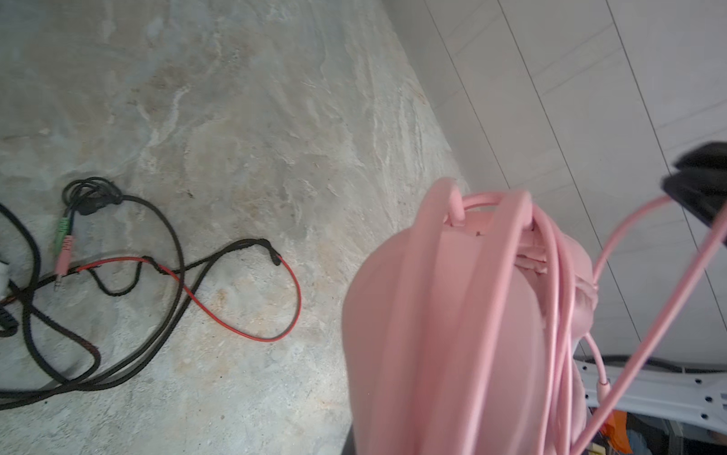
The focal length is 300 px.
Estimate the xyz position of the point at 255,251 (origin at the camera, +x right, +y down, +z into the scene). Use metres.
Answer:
(-0.137, 0.031, 0.390)

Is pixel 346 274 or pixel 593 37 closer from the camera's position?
pixel 346 274

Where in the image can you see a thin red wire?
(254, 337)

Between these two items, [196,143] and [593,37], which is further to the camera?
[593,37]

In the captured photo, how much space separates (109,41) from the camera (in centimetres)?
36.0

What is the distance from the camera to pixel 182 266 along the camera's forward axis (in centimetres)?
33.4

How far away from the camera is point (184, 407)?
311mm

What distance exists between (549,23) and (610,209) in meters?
0.343

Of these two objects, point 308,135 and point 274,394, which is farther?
point 308,135

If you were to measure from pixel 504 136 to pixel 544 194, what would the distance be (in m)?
0.147

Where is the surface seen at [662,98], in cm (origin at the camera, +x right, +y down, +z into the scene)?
(47.7, -19.1, 48.5)

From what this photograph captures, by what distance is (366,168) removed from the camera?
0.530 m

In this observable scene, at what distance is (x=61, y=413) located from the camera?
0.862 ft

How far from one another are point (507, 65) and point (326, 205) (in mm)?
460

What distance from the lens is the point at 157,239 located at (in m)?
0.336

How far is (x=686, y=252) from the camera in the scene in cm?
53.5

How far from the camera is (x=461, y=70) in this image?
679mm

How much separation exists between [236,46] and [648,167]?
0.697 metres

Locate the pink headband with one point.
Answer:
(421, 336)
